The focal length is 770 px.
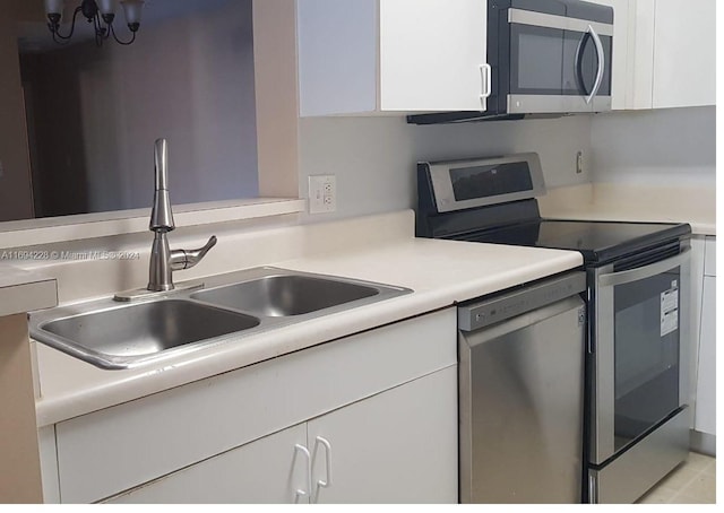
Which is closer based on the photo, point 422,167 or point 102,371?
point 102,371

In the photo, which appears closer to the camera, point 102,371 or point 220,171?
point 102,371

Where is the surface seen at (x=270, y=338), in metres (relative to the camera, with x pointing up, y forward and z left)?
(-0.14, 1.35, 0.16)

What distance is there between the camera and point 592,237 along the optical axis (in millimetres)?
2445

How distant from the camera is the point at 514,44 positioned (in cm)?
219

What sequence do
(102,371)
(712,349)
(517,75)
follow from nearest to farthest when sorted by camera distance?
1. (102,371)
2. (517,75)
3. (712,349)

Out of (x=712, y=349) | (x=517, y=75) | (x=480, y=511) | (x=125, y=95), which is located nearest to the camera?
(x=480, y=511)

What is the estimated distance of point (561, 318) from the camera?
2057 mm

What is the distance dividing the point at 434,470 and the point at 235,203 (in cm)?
85

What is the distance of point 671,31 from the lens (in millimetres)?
2832

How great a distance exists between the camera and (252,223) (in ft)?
6.75

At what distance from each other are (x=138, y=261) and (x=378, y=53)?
761 millimetres

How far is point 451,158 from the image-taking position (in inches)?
105

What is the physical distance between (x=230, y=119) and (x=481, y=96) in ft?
5.31

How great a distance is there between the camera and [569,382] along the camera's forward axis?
6.98ft

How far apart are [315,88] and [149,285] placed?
0.71 meters

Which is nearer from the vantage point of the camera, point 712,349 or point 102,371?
point 102,371

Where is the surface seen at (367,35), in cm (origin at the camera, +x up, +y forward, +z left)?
(55, 190, -1)

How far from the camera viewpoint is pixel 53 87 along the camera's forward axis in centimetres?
518

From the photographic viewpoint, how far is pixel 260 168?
7.38 feet

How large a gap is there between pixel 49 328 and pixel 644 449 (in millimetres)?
1833

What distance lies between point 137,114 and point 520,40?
259cm

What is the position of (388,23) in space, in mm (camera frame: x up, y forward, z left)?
(571, 1880, -65)
